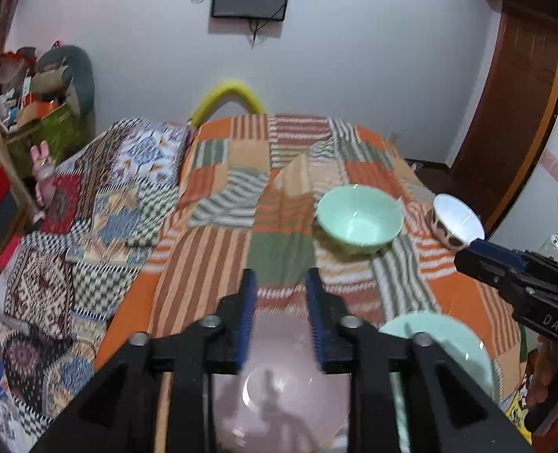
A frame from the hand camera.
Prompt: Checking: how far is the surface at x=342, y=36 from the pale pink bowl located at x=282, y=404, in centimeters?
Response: about 164.3cm

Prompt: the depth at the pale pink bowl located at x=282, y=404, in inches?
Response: about 8.3in

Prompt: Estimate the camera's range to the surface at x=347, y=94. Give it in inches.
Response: about 54.6in

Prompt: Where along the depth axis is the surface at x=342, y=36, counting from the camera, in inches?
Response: about 42.6in

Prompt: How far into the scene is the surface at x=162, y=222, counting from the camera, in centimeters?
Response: about 47.0cm

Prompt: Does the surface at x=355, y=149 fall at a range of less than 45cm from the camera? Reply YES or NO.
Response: NO

